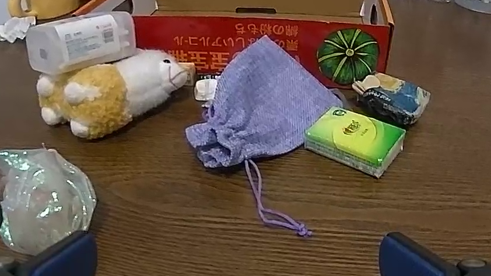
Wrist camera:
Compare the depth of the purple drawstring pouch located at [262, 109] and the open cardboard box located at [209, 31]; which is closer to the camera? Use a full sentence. The nearer to the camera, of the purple drawstring pouch located at [262, 109] and the open cardboard box located at [209, 31], is the purple drawstring pouch.
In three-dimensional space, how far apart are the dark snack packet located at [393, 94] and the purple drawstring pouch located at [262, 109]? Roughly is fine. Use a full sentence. The distance of the dark snack packet located at [393, 94] from the purple drawstring pouch located at [262, 109] is about 0.12m.
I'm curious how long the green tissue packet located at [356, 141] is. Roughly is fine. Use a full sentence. The longest measurement of the green tissue packet located at [356, 141] is around 0.07m.
